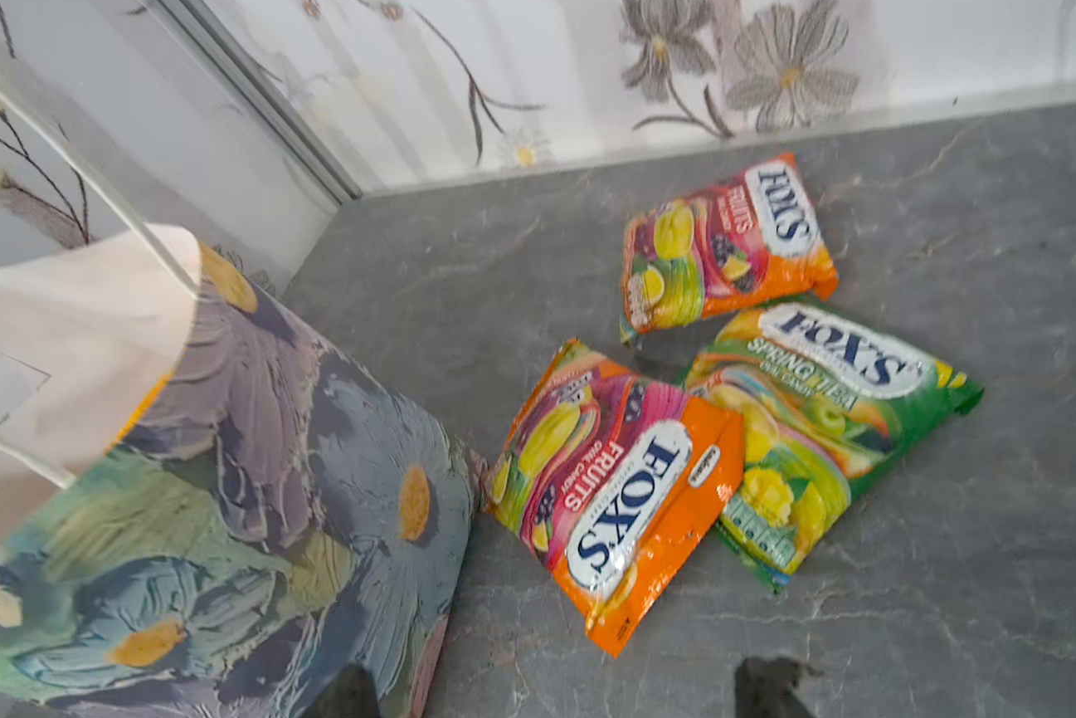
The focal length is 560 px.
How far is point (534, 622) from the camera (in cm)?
34.3
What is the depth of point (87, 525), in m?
0.16
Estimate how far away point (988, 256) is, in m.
0.33
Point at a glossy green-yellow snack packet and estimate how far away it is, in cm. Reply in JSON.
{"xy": [839, 396], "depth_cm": 30.2}
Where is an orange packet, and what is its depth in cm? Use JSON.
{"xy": [619, 468], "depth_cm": 32.5}
